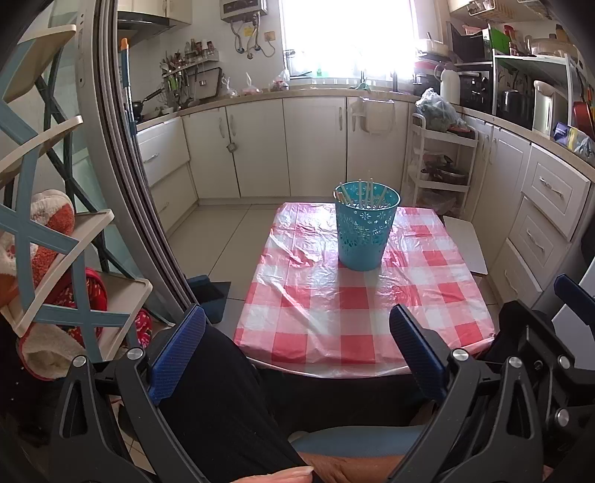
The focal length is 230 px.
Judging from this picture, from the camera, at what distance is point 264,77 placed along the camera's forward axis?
146.3cm

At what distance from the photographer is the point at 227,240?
4.364 ft

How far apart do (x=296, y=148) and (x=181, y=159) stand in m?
0.78

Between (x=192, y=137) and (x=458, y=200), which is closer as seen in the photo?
(x=458, y=200)

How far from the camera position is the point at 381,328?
1.168ft

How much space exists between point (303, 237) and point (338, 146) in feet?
3.01

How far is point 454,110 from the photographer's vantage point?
79.3 cm

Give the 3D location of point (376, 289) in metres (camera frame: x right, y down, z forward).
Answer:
(0.163, 0.096, 0.433)

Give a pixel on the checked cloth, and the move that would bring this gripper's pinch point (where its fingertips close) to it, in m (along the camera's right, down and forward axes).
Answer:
(335, 304), offset (0.073, 0.083, 0.280)

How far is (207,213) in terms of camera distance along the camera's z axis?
1.60 meters

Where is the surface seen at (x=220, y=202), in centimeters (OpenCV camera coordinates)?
(-56.9, -29.7, 165.6)

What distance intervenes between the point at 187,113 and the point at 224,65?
2.113 feet

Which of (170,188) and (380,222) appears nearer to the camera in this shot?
(380,222)

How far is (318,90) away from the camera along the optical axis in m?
1.08

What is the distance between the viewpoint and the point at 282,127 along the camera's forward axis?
1.25m

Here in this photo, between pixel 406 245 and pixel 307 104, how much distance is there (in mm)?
1030

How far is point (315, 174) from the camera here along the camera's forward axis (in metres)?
1.41

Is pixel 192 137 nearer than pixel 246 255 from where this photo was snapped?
No
